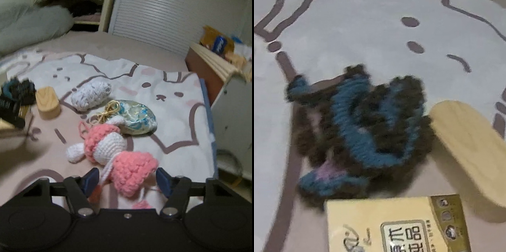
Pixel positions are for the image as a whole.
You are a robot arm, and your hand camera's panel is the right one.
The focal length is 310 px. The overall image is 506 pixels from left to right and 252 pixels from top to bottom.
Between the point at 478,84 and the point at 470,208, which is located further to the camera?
the point at 478,84

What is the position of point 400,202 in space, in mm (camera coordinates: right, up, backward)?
(10, -38, -153)

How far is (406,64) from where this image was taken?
265mm

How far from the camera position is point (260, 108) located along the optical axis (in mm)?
215

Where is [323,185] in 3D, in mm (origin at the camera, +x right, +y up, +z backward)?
(-29, -30, -157)

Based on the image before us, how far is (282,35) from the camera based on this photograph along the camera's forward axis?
27.2 centimetres

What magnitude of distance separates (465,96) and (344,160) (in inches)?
5.44

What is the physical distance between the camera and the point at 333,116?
0.15 m

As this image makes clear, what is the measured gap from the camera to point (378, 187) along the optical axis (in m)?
0.18

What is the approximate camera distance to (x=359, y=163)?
0.15 m

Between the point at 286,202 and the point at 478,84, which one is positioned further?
the point at 478,84

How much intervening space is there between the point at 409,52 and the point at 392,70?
0.113 feet

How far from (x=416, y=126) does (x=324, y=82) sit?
94mm

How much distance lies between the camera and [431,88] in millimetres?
251

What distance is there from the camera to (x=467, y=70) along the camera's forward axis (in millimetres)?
277

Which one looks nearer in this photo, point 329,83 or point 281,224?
point 281,224

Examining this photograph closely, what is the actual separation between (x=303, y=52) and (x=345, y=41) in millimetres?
39
